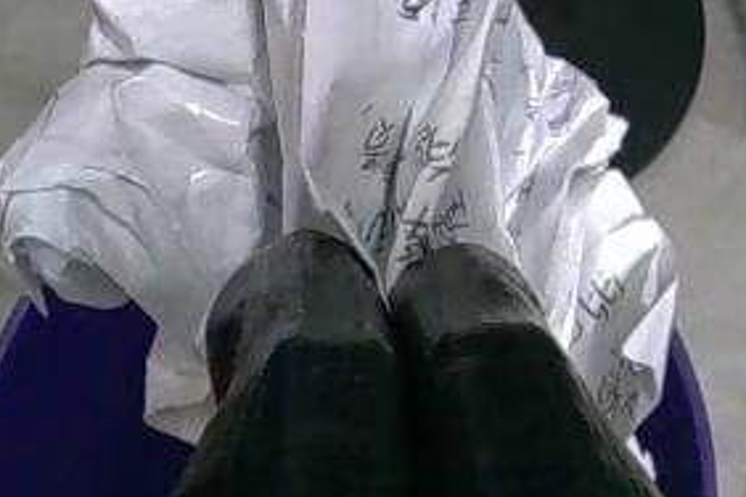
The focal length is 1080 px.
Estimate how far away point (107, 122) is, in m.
0.120
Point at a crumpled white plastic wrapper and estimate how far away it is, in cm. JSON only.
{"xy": [334, 117], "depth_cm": 11.7}
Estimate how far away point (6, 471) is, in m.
0.392
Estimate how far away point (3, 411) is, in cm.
39.0
